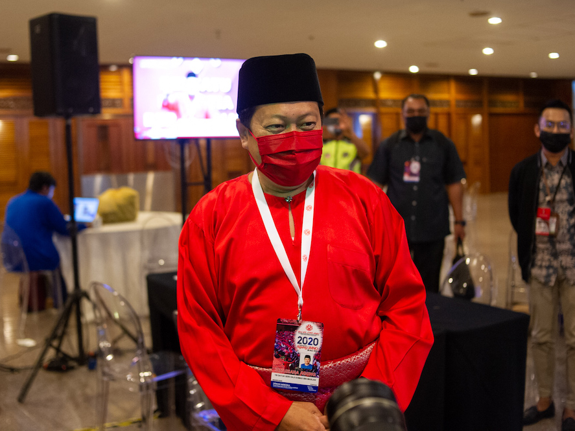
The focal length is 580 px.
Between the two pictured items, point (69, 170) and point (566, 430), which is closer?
point (566, 430)

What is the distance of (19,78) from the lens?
35.4 ft

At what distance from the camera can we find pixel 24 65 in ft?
35.5

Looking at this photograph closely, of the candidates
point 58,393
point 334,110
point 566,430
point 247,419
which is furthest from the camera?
point 334,110

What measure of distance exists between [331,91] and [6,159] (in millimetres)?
6770

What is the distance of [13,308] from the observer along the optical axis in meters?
5.87

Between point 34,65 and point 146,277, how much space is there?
5.86ft

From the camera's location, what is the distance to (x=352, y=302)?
1364mm

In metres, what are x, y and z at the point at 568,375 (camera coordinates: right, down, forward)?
(1.37, 0.78, 2.83)

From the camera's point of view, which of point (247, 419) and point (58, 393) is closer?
point (247, 419)

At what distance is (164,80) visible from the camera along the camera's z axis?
387 centimetres

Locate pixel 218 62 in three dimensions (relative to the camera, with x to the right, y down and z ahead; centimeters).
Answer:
(-46, -101, 388)

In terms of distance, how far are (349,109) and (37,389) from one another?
10.7 metres

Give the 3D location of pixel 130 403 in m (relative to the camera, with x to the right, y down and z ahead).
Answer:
(-0.96, 1.16, 3.60)

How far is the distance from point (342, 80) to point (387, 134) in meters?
1.80

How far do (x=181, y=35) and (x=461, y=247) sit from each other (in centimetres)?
638

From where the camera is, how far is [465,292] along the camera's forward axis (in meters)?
3.02

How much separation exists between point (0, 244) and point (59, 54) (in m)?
1.77

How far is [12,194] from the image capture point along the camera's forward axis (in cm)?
1076

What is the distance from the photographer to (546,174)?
2.86m

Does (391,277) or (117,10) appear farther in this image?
(117,10)

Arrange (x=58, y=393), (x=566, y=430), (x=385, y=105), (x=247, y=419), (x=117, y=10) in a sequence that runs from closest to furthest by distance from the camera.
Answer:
1. (x=247, y=419)
2. (x=566, y=430)
3. (x=58, y=393)
4. (x=117, y=10)
5. (x=385, y=105)

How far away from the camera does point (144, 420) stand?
9.40 ft
